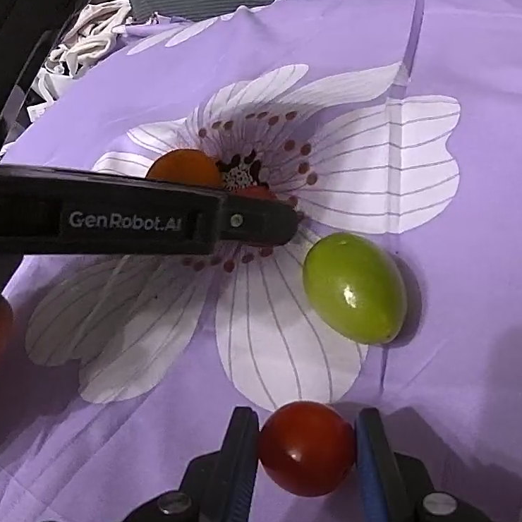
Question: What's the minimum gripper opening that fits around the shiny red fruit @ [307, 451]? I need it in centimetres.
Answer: Approximately 2.7 cm.

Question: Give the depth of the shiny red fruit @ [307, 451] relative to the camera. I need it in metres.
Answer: Approximately 0.108 m.

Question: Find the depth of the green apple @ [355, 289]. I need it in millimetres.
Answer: Approximately 139 mm.

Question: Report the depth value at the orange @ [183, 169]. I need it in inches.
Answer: Approximately 7.4 in.

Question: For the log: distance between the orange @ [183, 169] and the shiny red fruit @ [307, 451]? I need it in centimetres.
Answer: Approximately 14.1 cm.

